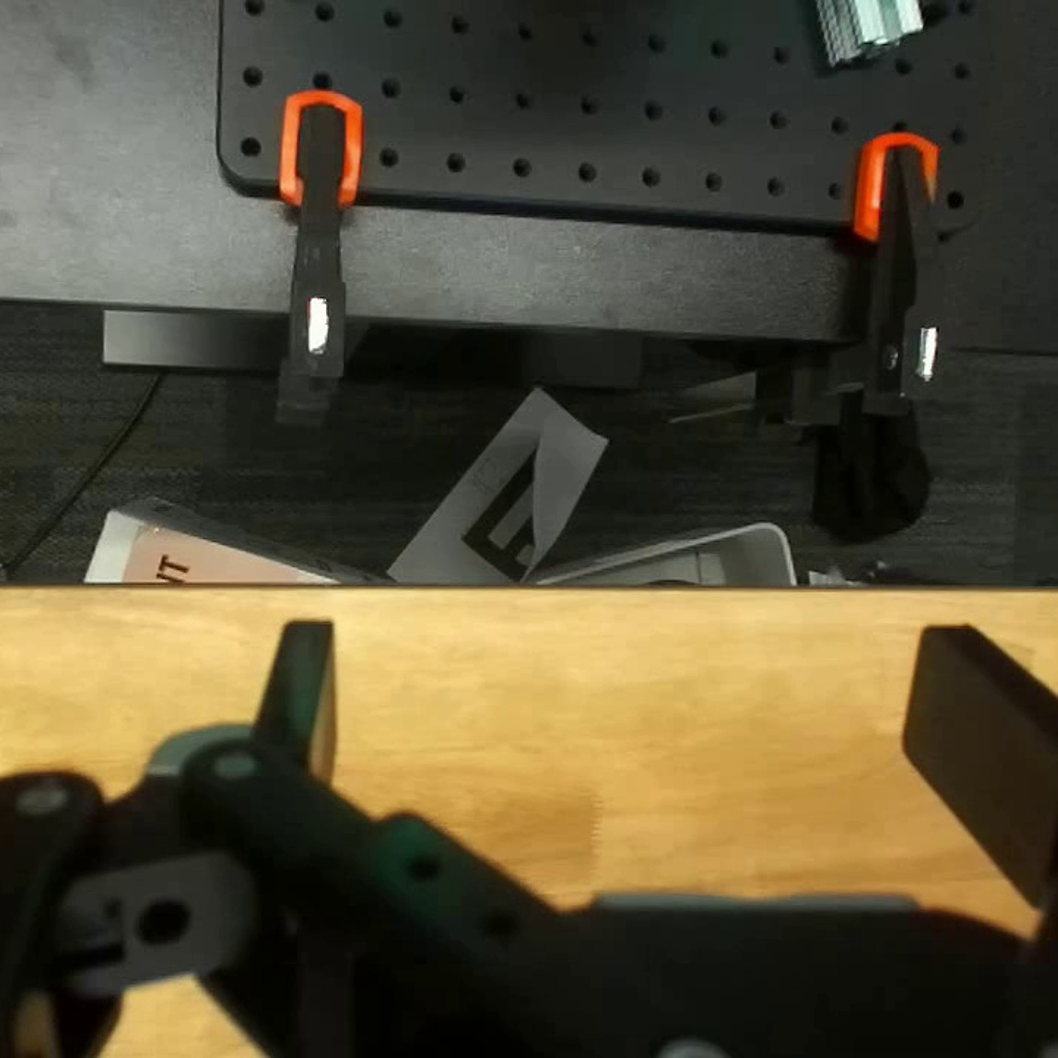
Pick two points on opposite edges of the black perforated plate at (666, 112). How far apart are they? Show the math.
True size ≈ 35.5 cm
Opposite edges: (219, 114), (974, 114)
Apparent size = 974 - 219 = 755 px
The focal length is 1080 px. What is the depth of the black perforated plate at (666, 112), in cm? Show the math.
Depth = focal length × true size / apparent size = 1080 × 35.5 / 755 = 50.8 cm
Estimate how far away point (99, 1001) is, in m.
0.107
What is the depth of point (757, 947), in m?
0.091
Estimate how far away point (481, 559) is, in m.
1.284
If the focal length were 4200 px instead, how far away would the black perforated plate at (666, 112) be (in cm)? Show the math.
Depth = focal length × true size / apparent size = 4200 × 35.5 / 755 = 197.5 cm
